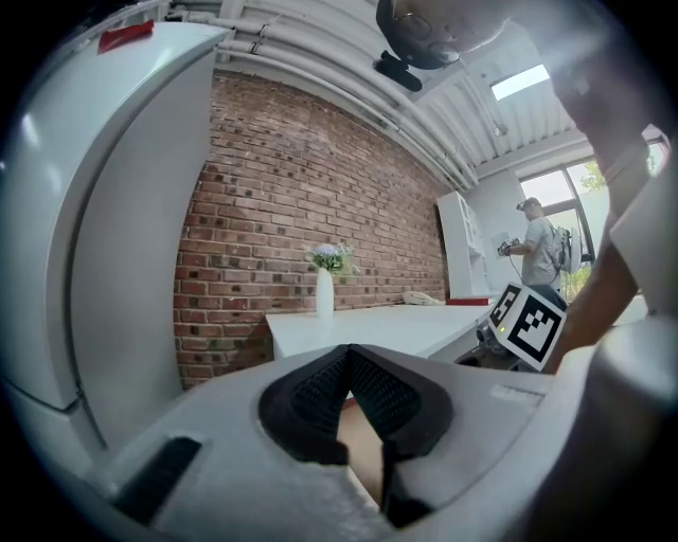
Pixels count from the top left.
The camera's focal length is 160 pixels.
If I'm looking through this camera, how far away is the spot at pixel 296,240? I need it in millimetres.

792

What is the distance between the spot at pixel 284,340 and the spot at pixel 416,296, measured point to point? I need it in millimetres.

909

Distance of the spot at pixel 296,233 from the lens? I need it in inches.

31.3

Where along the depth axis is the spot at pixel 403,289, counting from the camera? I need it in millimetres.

1185

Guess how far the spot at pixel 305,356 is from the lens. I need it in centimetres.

9.0

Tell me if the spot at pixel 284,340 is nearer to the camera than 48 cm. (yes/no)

yes

